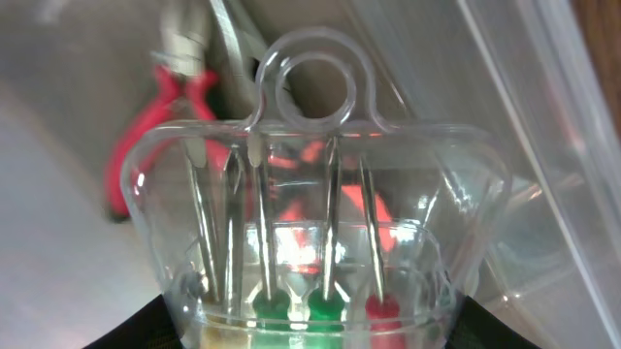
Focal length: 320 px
- Estimate depth: the surface at <500, 157>. Use a full sentence.
- The surface at <500, 157> appears at a camera distance of 0.150 meters.
- What distance separates the surface at <534, 264> from the camera? Use a full sentence.
- The surface at <534, 264> has a depth from the camera of 0.170 meters.
- So how far away from us is the surface at <69, 250> in this picture? Use a full sentence.
- Along the camera's viewing axis, the surface at <69, 250> is 0.188 meters out.
